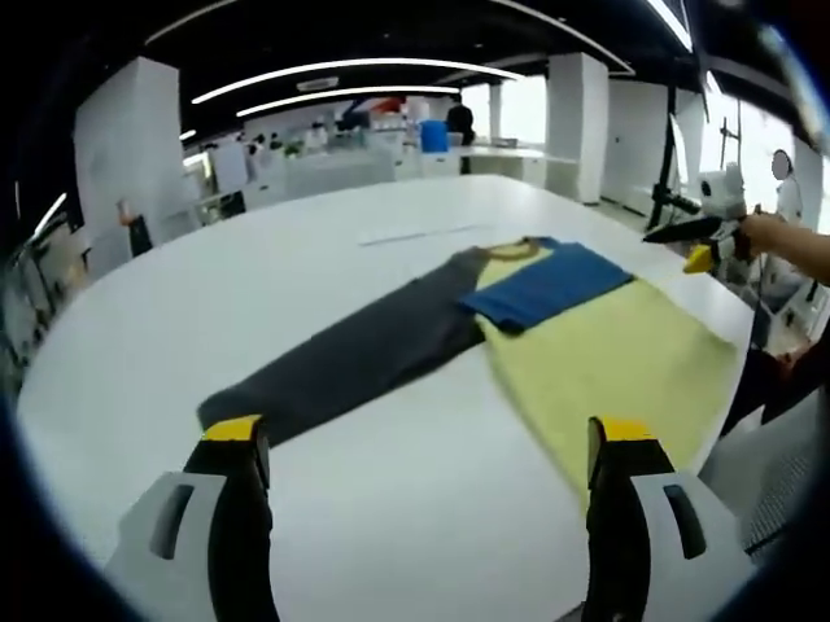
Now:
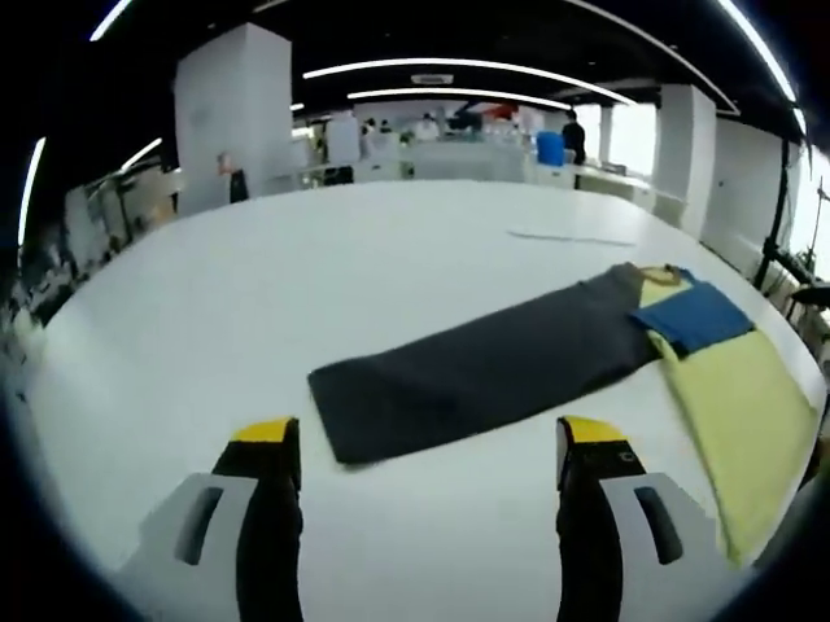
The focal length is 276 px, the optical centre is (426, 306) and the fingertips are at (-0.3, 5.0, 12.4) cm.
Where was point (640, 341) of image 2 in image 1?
[462, 327]
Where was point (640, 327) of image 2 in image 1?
[467, 312]
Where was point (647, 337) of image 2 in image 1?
[473, 321]
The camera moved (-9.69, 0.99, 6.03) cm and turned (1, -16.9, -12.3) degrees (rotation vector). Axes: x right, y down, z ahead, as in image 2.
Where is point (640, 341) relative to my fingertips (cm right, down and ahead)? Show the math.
In image 1: (462, 327)
Lens distortion: too large to triangulate
Depth by eye ~ 22.1 cm
Right of the camera ~ 22.2 cm
Down from the camera ~ 3.6 cm
From the fingertips = (right, down, depth) - fingertips = (22.2, 3.6, 22.1) - (-0.3, 5.0, 12.4) = (22.5, -1.4, 9.7) cm
Would the fingertips close on that exact spot? no
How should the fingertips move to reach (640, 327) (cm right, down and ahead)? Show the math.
In image 1: (467, 312)
Lens distortion: too large to triangulate
Depth by eye ~ 23.5 cm
Right of the camera ~ 23.5 cm
Down from the camera ~ 2.2 cm
From the fingertips = (right, down, depth) - fingertips = (23.5, 2.2, 23.5) - (-0.3, 5.0, 12.4) = (23.8, -2.8, 11.1) cm
Would the fingertips close on that exact spot? no
